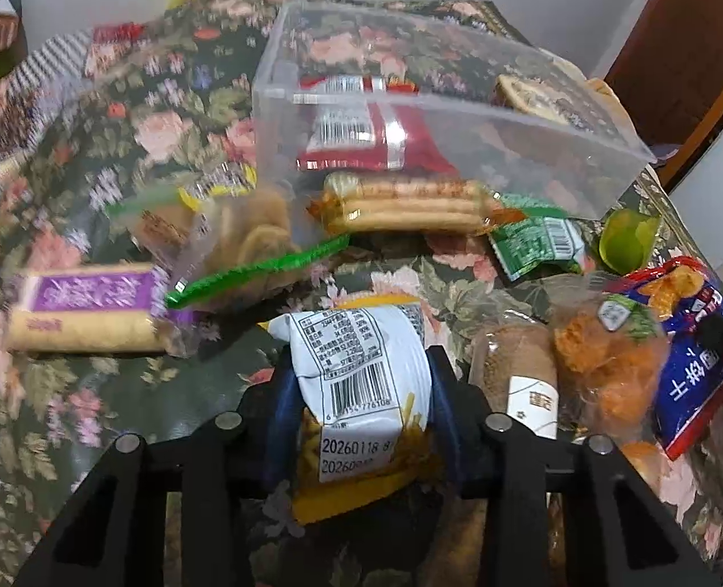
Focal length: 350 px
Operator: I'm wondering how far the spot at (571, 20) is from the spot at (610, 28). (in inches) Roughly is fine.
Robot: 14 in
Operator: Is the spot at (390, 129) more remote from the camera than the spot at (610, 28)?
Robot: No
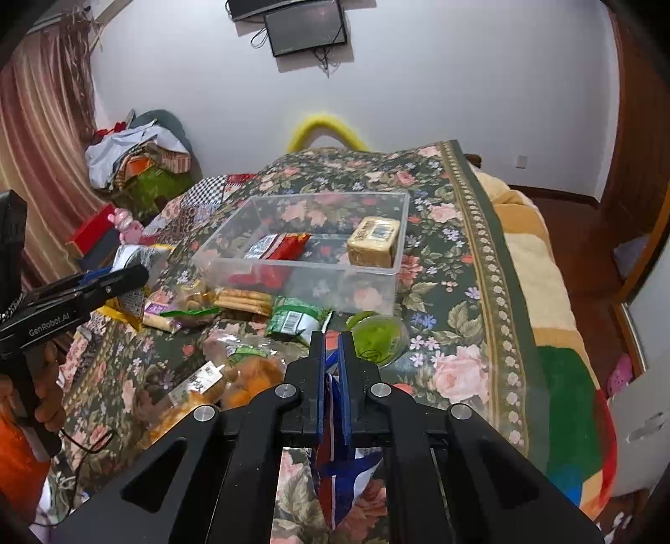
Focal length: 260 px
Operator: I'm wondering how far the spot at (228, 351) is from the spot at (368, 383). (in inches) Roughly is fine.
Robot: 6 in
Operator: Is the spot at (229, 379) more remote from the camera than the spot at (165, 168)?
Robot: No
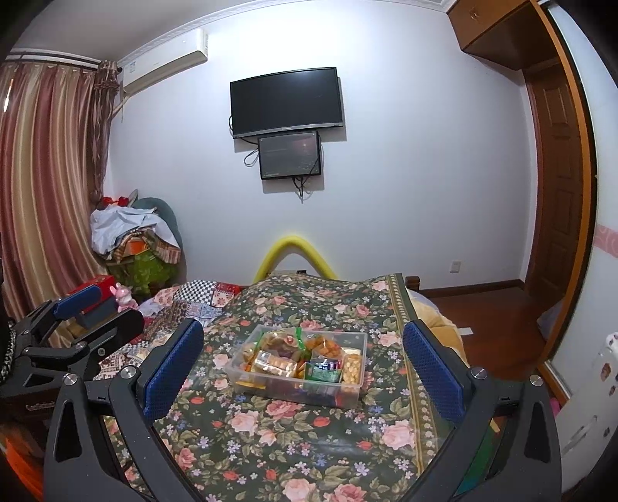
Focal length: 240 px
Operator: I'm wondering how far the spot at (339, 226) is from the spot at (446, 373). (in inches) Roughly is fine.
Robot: 61 in
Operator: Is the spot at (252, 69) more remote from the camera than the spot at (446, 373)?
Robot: Yes
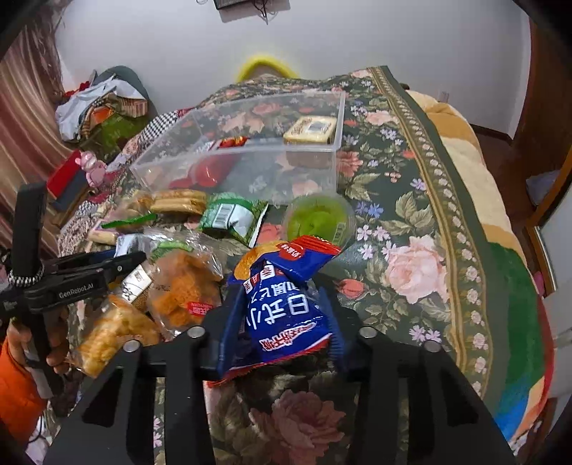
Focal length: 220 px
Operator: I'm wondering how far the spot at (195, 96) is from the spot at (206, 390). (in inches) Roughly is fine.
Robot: 66 in
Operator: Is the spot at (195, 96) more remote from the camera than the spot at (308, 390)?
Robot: Yes
